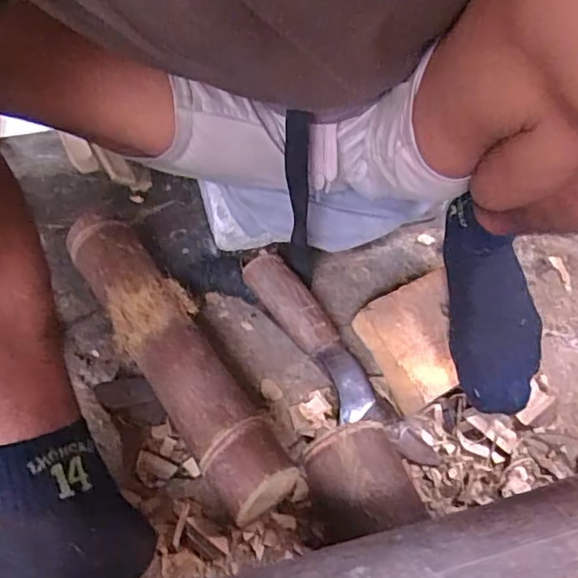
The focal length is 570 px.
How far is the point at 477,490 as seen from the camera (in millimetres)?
525

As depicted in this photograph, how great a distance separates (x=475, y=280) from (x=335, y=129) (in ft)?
0.64

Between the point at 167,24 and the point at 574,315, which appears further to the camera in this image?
the point at 574,315

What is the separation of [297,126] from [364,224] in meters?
0.19

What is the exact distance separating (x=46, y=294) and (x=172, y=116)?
17.3 centimetres

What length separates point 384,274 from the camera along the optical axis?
67.9cm

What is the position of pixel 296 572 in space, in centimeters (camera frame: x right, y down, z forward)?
(0.5, 18.4, 36.8)

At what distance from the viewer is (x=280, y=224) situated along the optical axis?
0.61 metres

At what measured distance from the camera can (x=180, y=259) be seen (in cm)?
67.5

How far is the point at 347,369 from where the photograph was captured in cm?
57.1

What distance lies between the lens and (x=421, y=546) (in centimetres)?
37.8

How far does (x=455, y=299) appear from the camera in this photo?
1.854ft

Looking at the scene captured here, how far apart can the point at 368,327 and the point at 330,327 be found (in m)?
0.04

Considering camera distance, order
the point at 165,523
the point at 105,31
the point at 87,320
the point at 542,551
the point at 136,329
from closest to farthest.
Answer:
the point at 105,31
the point at 542,551
the point at 165,523
the point at 136,329
the point at 87,320

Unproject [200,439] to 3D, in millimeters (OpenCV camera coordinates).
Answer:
(-75, 128, 482)

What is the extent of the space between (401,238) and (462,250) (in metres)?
0.16

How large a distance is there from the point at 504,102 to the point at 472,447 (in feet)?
1.26

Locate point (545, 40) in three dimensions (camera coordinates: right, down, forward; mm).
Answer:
(97, -94, 215)

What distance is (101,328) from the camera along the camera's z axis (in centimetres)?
60.4

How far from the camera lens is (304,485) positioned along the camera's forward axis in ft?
1.68

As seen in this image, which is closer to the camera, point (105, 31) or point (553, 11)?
point (553, 11)

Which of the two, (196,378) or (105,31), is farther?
(196,378)

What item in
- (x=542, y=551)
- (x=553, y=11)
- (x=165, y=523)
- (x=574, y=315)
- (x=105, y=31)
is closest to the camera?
(x=553, y=11)
